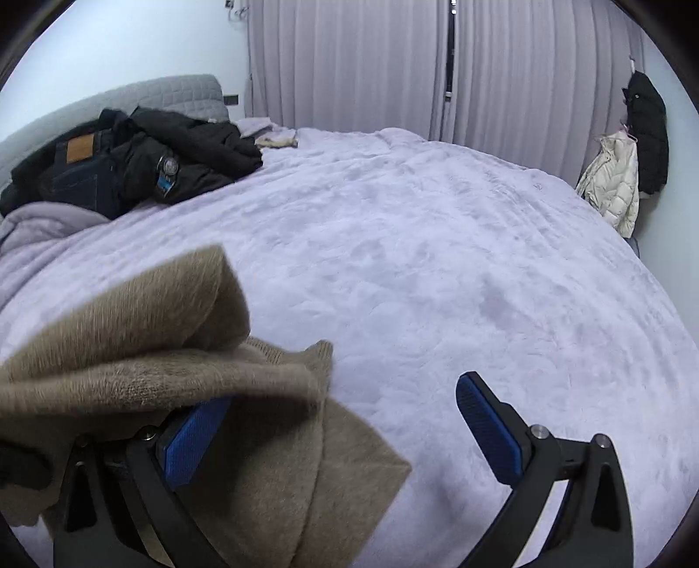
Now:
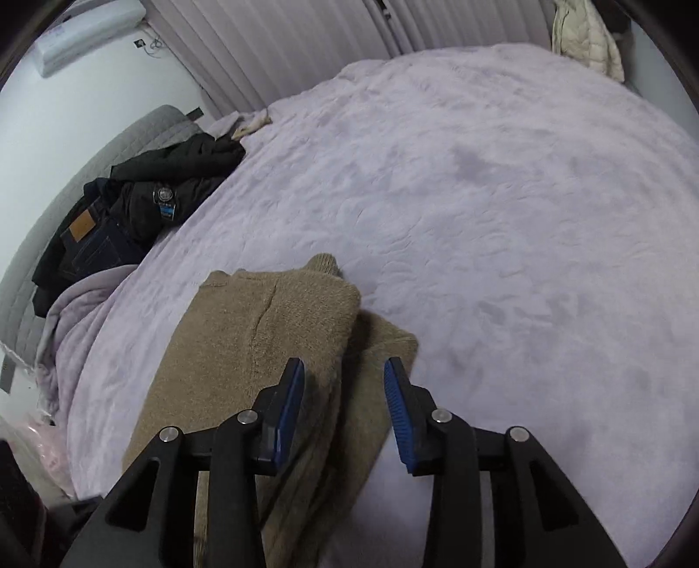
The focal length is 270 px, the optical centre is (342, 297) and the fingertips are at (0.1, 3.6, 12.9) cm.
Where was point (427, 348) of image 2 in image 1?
[420, 477]
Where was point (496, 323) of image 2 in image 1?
[484, 469]
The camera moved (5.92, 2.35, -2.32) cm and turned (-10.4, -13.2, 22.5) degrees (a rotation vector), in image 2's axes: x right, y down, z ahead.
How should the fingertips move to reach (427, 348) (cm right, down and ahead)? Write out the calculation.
In image 1: (420, 477)
Lens distortion: too large to triangulate
Depth by eye ≈ 14.9 cm
Right of the camera ≈ 5.0 cm
Down from the camera ≈ 2.9 cm
From the fingertips = (right, down, depth) - fingertips = (5.0, 2.9, 14.9) - (0.1, 3.6, 12.9) = (4.9, -0.7, 2.0) cm
Between the fingers? no
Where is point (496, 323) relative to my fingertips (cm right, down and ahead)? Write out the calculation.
In image 1: (484, 469)
Lens distortion: too large to triangulate
Depth by eye ≈ 13.6 cm
Right of the camera ≈ 8.8 cm
Down from the camera ≈ 1.5 cm
From the fingertips = (right, down, depth) - fingertips = (8.8, 1.5, 13.6) - (0.1, 3.6, 12.9) = (8.7, -2.1, 0.7) cm
Between the fingers? no
